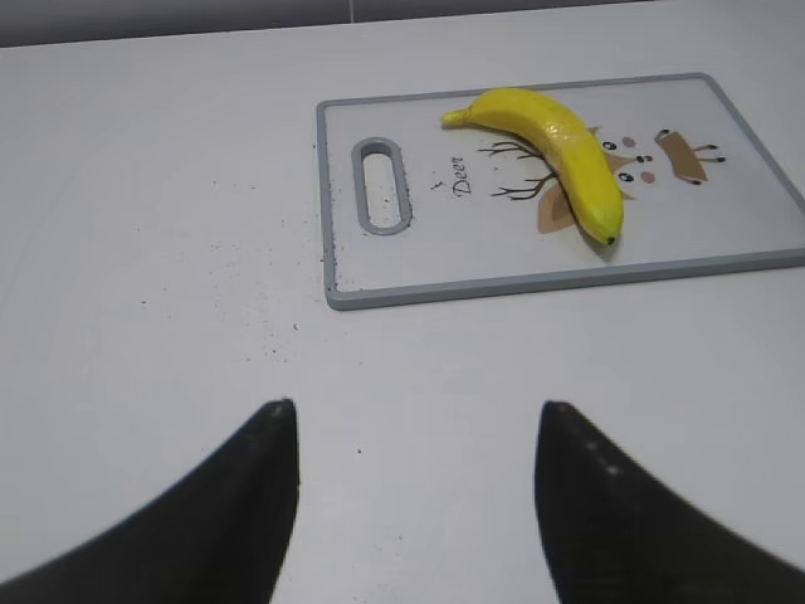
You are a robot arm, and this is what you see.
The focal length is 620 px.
jaw tip to the board at (503, 258) distance ... 323 mm
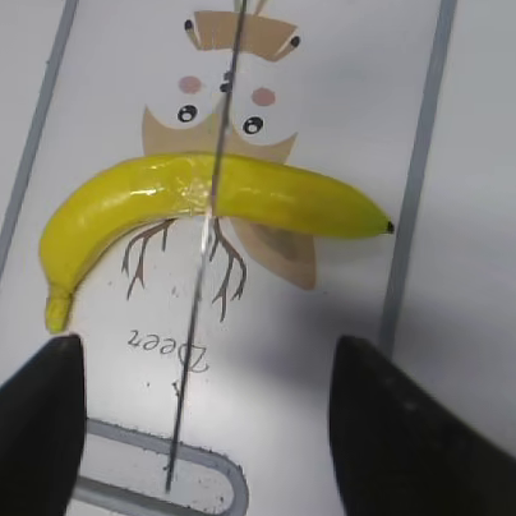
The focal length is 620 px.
jaw tip to the banana at (294, 197) distance ... 190 mm
